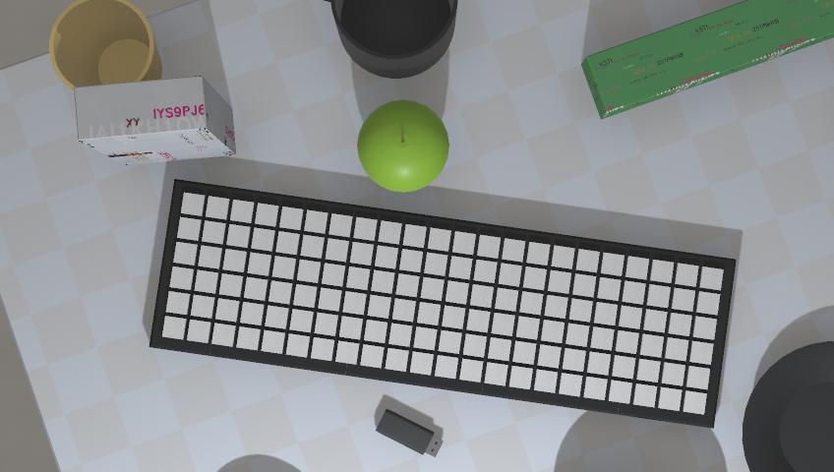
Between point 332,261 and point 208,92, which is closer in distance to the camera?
point 208,92

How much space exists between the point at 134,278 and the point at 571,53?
381 millimetres

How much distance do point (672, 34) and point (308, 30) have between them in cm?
27.9

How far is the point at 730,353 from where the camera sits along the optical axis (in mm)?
1226

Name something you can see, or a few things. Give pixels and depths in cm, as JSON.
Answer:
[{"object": "box", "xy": [155, 120], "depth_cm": 106.3}, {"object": "keyboard", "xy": [443, 303], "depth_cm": 121.5}]

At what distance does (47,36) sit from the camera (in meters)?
1.987

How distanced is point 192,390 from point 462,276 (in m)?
0.226

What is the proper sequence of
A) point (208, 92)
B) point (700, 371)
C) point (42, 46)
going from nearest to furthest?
1. point (208, 92)
2. point (700, 371)
3. point (42, 46)

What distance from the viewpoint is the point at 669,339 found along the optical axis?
121.0 cm

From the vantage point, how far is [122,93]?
1.064 meters

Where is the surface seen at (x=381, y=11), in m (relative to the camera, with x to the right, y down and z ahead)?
(-0.028, -0.174, 1.236)

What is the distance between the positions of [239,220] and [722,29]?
392 millimetres

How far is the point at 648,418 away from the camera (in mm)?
1212

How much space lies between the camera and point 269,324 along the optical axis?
121.1 cm

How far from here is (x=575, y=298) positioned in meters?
1.215

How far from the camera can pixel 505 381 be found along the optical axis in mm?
1209

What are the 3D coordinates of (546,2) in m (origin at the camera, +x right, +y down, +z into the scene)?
(0.101, -0.182, 1.240)

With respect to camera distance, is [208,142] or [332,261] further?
[332,261]
